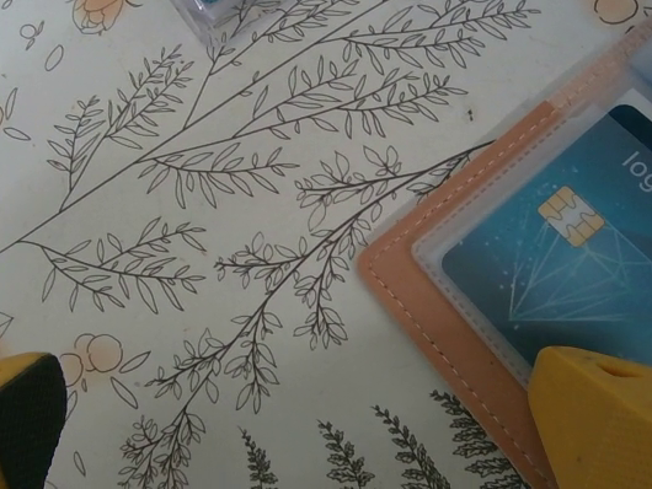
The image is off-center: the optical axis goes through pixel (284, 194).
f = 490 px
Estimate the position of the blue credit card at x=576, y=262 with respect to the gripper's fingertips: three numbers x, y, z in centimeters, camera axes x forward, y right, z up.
(0.4, 5.7, 2.1)
